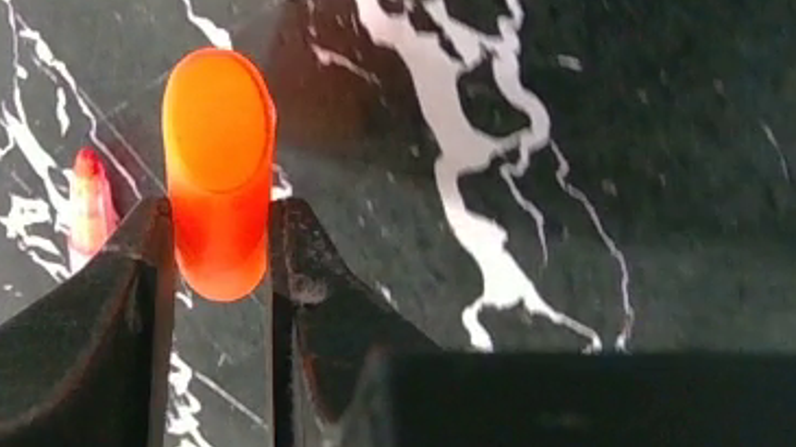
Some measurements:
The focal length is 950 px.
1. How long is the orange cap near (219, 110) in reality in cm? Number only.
3.5
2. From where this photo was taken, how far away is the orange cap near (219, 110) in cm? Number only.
13.3
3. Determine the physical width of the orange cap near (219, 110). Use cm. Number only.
1.5
